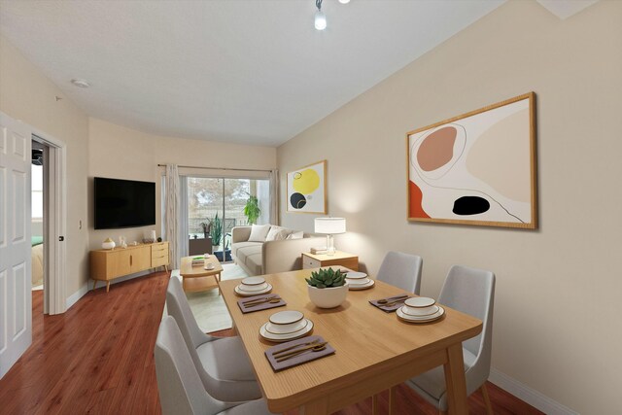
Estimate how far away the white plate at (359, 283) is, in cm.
174.3
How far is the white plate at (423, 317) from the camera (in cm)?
122.6
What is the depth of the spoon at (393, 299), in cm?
147.6
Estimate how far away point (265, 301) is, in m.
1.481
